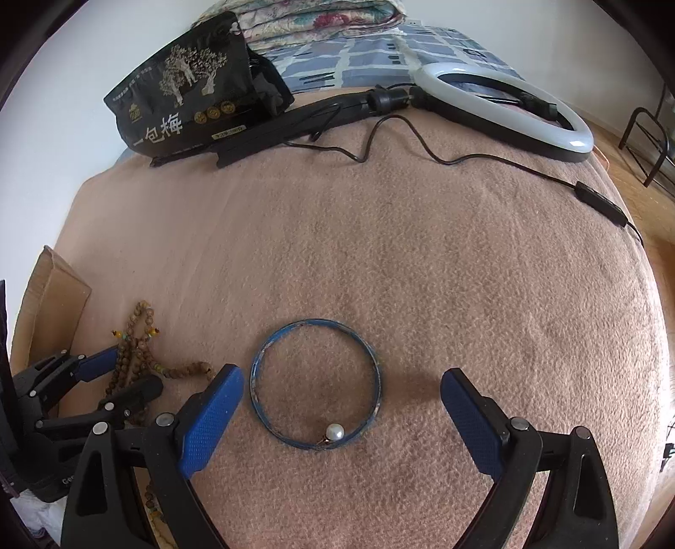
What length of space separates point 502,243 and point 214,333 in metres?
0.19

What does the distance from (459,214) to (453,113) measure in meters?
0.14

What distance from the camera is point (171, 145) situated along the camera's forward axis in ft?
0.78

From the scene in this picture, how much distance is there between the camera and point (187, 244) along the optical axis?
0.614 feet

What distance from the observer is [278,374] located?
0.13m

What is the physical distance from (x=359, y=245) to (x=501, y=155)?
0.541 ft

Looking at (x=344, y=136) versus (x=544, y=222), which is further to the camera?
(x=344, y=136)

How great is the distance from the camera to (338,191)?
7.10 inches

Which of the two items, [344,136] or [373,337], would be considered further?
[344,136]

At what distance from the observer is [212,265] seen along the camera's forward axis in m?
0.17

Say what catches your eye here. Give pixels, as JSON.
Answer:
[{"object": "blue bangle", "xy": [317, 384]}, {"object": "ring light", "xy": [506, 110]}]

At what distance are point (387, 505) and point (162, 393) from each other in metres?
0.15

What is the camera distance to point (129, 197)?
25.9 centimetres

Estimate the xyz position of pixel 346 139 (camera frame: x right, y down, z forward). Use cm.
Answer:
(0.6, -14.1, 20.9)

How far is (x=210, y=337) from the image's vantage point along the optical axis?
14.8 centimetres

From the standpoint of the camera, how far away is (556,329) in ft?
0.37

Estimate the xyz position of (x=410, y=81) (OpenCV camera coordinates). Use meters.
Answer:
(0.108, -0.322, 0.285)

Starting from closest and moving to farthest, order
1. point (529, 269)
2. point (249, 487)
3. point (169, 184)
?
point (249, 487), point (529, 269), point (169, 184)
